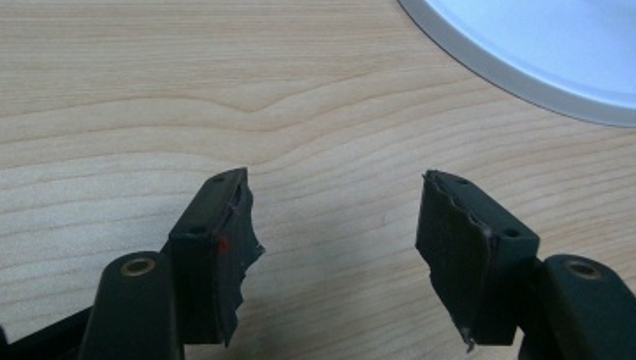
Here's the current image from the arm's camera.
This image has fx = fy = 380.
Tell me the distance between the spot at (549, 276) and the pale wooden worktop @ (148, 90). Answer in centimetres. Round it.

roughly 14 cm

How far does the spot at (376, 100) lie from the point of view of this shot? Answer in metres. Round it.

roughly 0.17 m

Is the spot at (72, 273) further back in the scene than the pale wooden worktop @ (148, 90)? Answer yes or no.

no

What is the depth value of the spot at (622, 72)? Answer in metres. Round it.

roughly 0.20 m

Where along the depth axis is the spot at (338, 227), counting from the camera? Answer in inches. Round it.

roughly 5 in

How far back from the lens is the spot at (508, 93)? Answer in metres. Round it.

roughly 0.19 m

